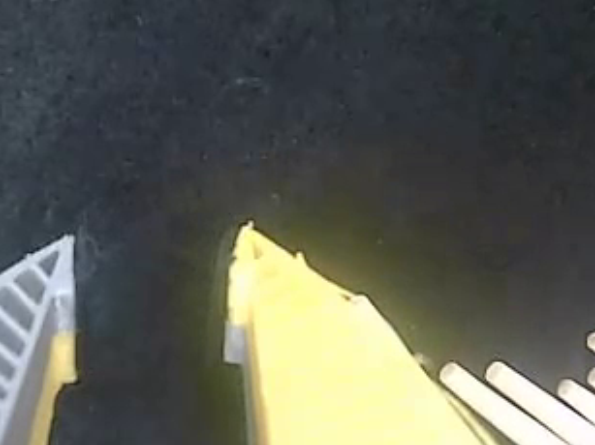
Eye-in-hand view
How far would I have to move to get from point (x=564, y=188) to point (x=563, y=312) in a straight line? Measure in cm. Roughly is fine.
about 2 cm

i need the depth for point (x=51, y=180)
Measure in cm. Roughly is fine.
about 15 cm

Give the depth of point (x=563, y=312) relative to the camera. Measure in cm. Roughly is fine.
about 16 cm

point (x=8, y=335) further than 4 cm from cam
yes

